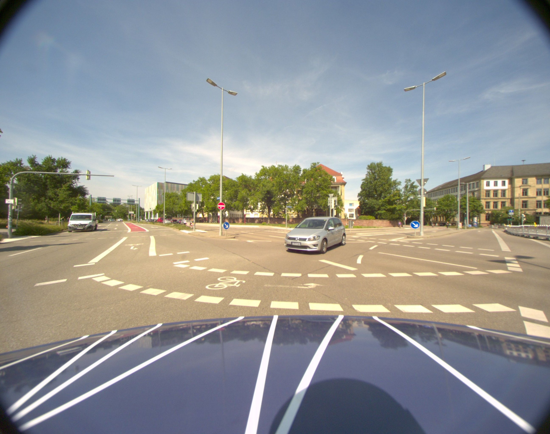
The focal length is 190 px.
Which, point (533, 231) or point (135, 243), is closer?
point (135, 243)

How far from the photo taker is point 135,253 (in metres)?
9.27

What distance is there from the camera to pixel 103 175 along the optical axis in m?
17.8

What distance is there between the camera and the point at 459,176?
109 feet

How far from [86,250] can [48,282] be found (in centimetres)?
666

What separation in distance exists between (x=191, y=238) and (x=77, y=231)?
20.0 metres

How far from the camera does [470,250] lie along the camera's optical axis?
9273mm

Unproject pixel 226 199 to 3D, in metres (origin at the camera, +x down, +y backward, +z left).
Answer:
(-6.97, -67.99, 17.50)

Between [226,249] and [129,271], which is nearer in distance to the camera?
[129,271]

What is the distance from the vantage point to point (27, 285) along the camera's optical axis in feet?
16.2

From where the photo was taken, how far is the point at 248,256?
8.30m

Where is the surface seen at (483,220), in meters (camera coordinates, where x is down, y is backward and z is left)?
(0.59, -76.02, -81.80)

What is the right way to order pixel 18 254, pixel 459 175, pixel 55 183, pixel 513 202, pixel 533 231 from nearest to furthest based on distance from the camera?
pixel 18 254 < pixel 533 231 < pixel 459 175 < pixel 55 183 < pixel 513 202

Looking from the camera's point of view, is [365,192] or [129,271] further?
[365,192]

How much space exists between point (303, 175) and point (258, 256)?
53.1 m

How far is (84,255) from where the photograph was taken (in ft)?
29.1

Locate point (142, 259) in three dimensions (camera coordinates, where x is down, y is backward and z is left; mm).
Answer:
(1662, -7972, 5497)

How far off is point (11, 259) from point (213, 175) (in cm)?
6452

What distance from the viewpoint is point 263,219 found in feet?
211

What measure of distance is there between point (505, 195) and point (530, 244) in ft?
315

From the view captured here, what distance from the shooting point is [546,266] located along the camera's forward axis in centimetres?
628

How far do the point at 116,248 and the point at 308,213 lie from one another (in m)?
53.9

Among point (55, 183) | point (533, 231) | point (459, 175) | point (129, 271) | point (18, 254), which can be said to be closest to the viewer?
point (129, 271)
